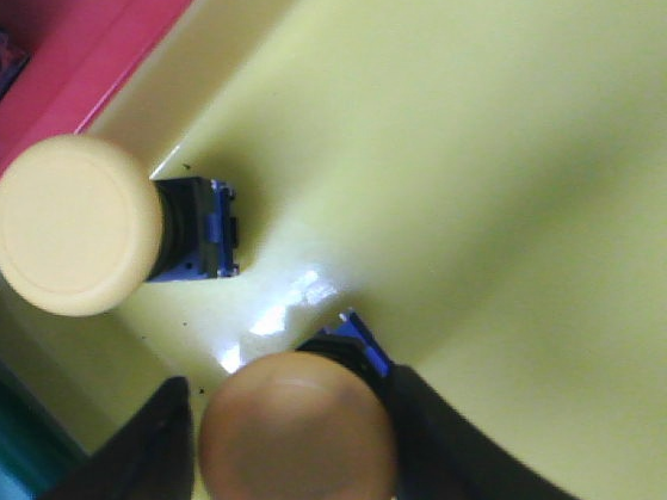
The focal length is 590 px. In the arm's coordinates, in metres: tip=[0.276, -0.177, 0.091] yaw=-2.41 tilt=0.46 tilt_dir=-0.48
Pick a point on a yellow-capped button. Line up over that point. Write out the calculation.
Yellow-capped button: at (297, 452)
Spot straight below the gripper: (296, 419)
Offset right in the image ≈ 0.003 m
Offset up in the image ≈ -0.003 m
Image right, in the arm's axes = (cos(yaw), sin(yaw)) = (cos(-2.41), sin(-2.41)) = (-0.744, -0.668)
Image up, in the arm's axes = (-sin(yaw), cos(yaw)) = (0.668, -0.744)
Move = offset right × image right + offset up × image up = 0.003 × (-0.744, -0.668) + (-0.003) × (0.668, -0.744) = (-0.004, 0.000) m
Target = tip + move = (0.276, -0.177) + (-0.004, 0.000) = (0.272, -0.177) m
Distance to move = √((-0.004)² + 0.000²) = 0.004 m
Lined up already (within 0.02 m)? 0.004 < 0.02, so yes
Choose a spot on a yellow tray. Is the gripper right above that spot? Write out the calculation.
Yellow tray: at (476, 165)
Spot straight below the gripper: (296, 419)
Offset right in the image ≈ 0.046 m
Offset up in the image ≈ 0.065 m
Image right, in the arm's axes = (cos(yaw), sin(yaw)) = (cos(-2.41), sin(-2.41)) = (-0.744, -0.668)
Image up, in the arm's axes = (-sin(yaw), cos(yaw)) = (0.668, -0.744)
Move = offset right × image right + offset up × image up = 0.046 × (-0.744, -0.668) + 0.065 × (0.668, -0.744) = (0.009, -0.079) m
Target = tip + move = (0.276, -0.177) + (0.009, -0.079) = (0.285, -0.256) m
Distance to move = √(0.009² + (-0.079)²) = 0.080 m
Lined up (within 0.02 m)? 0.080 ≥ 0.02, so no
